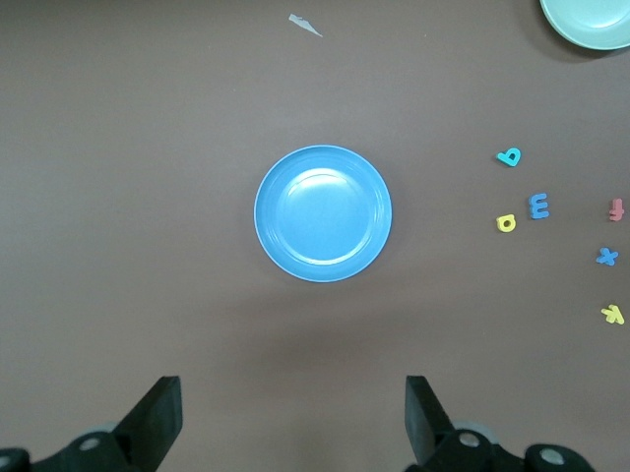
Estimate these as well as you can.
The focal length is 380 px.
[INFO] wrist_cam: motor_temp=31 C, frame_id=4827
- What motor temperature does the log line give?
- The log line gives a motor temperature of 31 C.
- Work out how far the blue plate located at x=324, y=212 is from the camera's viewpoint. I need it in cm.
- 56.6 centimetres
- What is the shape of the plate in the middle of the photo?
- Round
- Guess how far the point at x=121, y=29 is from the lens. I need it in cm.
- 54.0 centimetres
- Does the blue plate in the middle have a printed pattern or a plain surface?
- plain, glossy surface
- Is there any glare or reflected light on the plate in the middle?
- Yes, light reflects off the plate as a bright highlight near its top.
